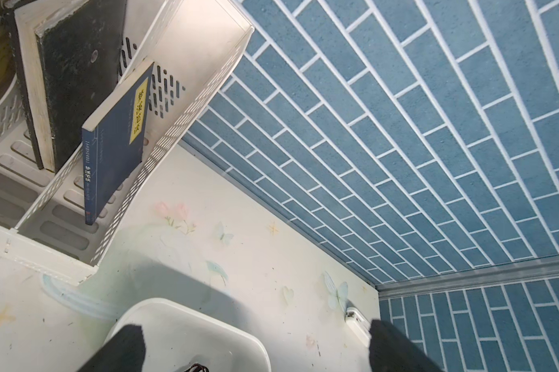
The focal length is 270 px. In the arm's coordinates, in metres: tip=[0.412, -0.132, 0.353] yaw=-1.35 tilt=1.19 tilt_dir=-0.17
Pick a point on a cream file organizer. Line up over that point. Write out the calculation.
Cream file organizer: at (170, 51)
Where the gripper would land: (48, 348)
Offset right in the image ≈ 0.000 m
Offset up in the image ≈ 0.323 m
Image right, in the arm's axes = (cos(yaw), sin(yaw)) = (cos(-1.35), sin(-1.35)) = (0.219, -0.976)
Image up, in the arm's axes = (-sin(yaw), cos(yaw)) = (0.976, 0.219)
Move = offset right * image right + offset up * image up = 0.000 * (0.219, -0.976) + 0.323 * (0.976, 0.219) = (0.315, 0.071) m
Goal = tip + move = (0.412, -0.132) + (0.315, 0.071) = (0.727, -0.061) m
Distance to move = sqrt(0.315^2 + 0.071^2) = 0.323 m
Lined up to begin with (within 0.02 m)? 0.323 >= 0.02, so no
